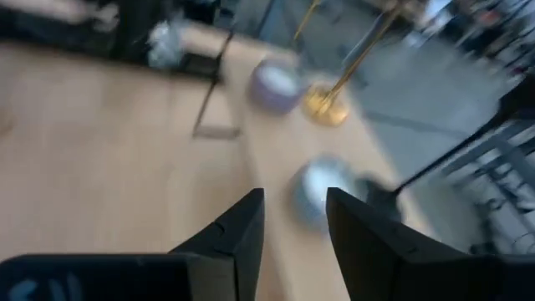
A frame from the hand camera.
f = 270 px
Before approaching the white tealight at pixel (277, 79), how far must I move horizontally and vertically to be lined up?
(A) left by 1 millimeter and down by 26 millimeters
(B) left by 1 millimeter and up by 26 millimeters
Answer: (B)
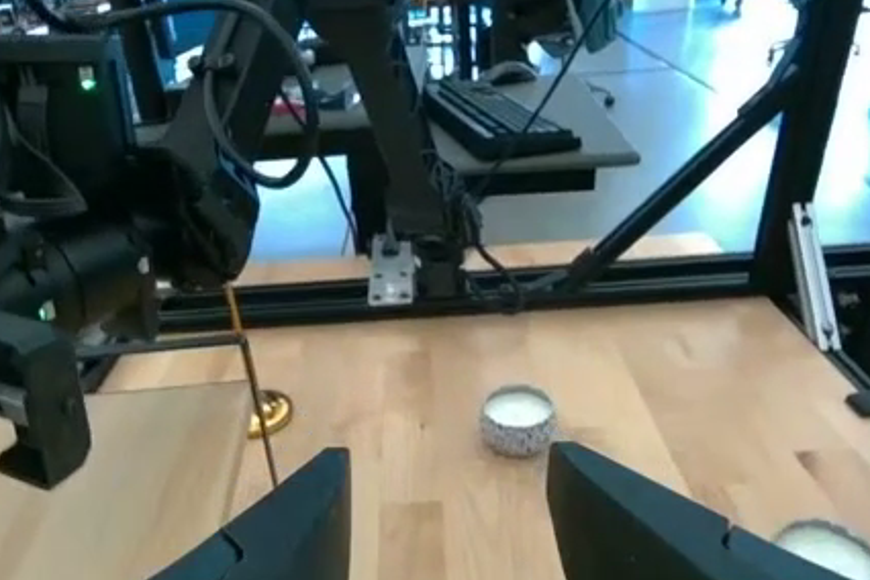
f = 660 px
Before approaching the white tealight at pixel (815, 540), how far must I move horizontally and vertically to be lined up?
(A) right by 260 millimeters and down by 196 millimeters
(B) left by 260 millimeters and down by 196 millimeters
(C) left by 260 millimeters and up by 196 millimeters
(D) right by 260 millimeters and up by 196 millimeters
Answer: (A)
